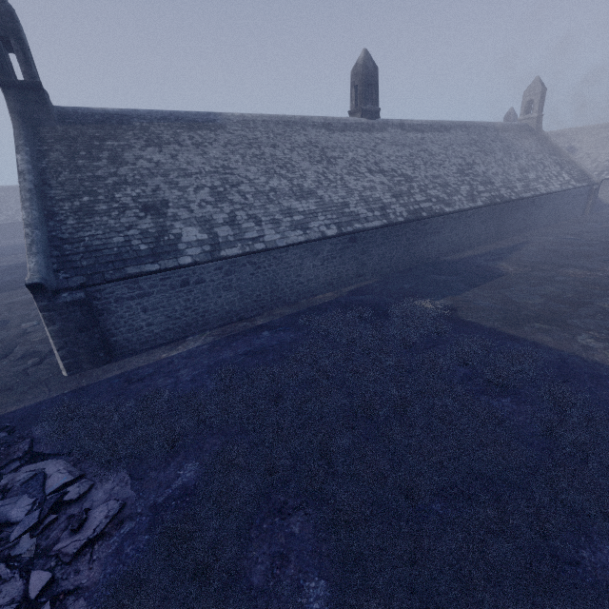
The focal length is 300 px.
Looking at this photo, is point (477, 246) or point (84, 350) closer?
point (84, 350)

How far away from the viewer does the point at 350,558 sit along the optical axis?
4.41 meters

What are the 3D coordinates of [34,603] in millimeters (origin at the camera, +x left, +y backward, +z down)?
(3821, -4312, 4238)

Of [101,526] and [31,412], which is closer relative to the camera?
[101,526]

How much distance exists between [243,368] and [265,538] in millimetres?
4914

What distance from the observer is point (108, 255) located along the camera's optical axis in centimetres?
1051

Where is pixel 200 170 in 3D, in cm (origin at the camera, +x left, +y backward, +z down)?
(472, -1380, -606)

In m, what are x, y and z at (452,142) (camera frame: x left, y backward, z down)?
(-11.81, -24.31, -12.95)

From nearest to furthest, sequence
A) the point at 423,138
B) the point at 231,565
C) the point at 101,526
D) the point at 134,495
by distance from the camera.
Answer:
the point at 231,565, the point at 101,526, the point at 134,495, the point at 423,138

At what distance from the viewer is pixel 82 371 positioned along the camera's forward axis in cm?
1030

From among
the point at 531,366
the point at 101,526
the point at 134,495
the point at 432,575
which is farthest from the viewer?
the point at 531,366

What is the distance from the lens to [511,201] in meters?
22.2

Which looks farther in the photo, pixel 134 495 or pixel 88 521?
pixel 134 495

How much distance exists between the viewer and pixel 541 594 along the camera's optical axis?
147 inches

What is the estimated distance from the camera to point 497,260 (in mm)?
18375

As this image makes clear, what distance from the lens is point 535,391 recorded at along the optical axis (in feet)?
25.0

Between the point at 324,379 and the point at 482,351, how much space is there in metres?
4.83

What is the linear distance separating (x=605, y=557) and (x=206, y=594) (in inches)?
222

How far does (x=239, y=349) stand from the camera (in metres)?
10.8

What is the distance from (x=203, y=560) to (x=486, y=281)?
15847 mm

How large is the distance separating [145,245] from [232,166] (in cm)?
614

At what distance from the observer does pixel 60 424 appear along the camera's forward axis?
757 cm

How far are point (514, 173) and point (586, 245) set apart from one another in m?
8.32
